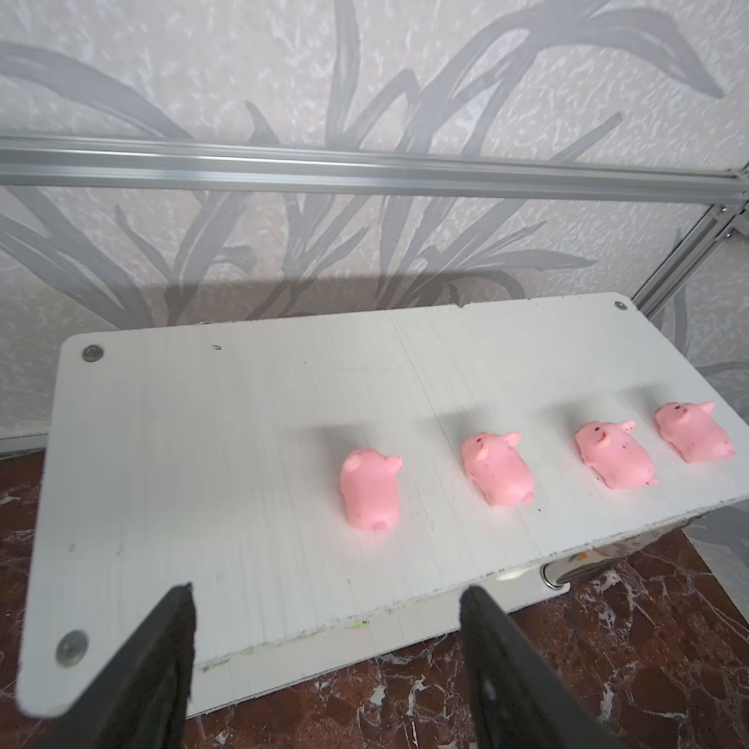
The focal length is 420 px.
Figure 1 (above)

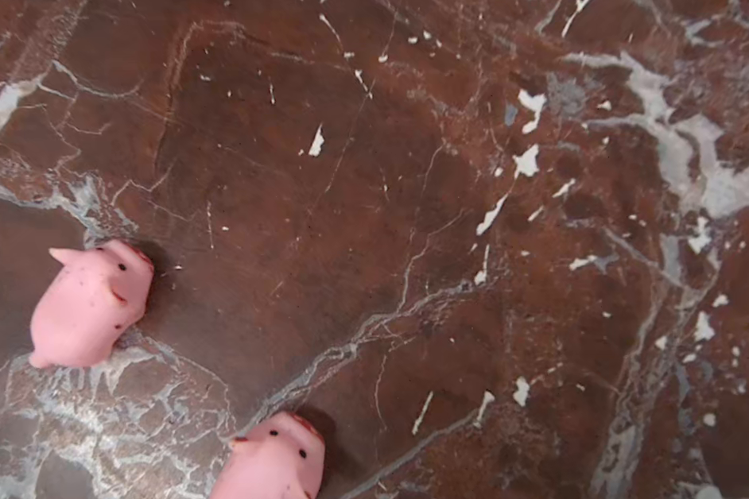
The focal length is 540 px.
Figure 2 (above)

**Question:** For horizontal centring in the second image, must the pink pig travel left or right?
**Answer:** right

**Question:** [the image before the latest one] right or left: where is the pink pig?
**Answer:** right

